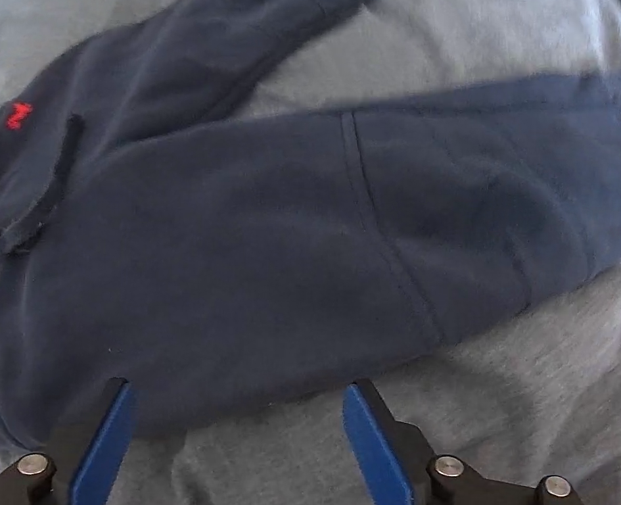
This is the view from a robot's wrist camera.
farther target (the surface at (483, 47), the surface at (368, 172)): The surface at (483, 47)
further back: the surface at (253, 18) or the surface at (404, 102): The surface at (253, 18)
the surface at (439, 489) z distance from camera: 0.069 m
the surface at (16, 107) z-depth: 0.233 m
